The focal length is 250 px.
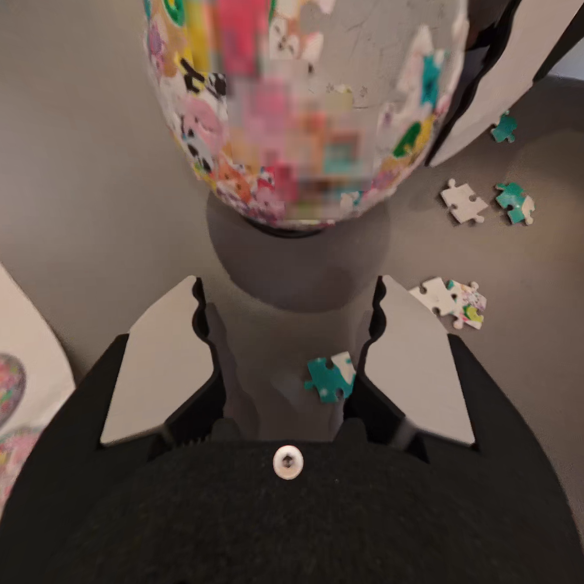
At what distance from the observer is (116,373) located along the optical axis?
71mm

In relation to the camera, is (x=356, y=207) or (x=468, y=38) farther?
(x=468, y=38)

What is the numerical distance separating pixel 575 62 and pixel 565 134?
0.089 meters

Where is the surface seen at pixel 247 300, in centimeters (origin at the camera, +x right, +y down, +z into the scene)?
(-3.0, 0.6, 16.4)

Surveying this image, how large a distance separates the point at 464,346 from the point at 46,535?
109 mm

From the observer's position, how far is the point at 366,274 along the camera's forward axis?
17.6 centimetres

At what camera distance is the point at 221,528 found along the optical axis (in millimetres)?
41

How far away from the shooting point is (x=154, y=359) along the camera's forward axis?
7.6 centimetres

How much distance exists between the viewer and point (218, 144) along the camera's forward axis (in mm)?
82

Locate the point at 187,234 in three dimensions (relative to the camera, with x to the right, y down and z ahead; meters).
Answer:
(-0.072, -0.040, 0.169)

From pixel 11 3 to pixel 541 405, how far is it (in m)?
0.495

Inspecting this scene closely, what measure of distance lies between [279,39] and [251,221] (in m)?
0.116

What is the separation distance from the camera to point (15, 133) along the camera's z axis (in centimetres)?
17.1

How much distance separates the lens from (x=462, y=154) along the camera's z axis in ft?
0.666

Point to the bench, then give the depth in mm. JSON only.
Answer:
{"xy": [79, 158], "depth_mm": 172}

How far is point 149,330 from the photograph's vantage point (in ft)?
0.285

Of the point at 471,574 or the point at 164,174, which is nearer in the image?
the point at 471,574

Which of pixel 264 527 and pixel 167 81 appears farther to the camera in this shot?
pixel 167 81
